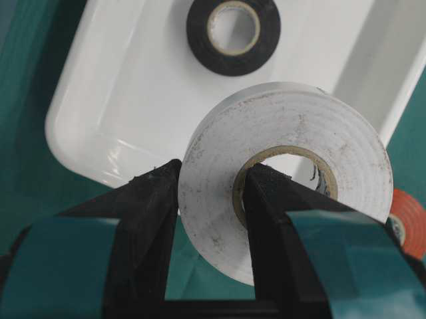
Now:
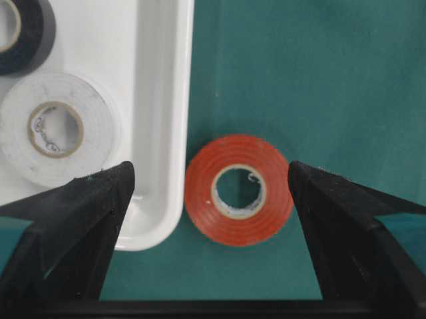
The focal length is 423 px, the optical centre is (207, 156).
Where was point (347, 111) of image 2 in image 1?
out of view
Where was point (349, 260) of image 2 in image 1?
on the gripper
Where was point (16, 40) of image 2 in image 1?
[247, 53]
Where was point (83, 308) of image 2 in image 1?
on the gripper
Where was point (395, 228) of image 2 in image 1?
on the gripper
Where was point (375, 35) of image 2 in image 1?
out of view
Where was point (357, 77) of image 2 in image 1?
out of view
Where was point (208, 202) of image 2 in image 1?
hidden
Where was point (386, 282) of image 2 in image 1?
on the gripper
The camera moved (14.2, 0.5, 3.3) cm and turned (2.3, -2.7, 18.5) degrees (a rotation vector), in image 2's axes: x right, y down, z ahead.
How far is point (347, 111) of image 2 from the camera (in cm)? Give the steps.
Same point in image 1: out of view, so can't triangulate
Estimated depth: about 28.8 cm
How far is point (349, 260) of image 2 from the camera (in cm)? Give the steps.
Same point in image 1: it moves with the camera, so can't triangulate
Estimated depth: about 12.1 cm
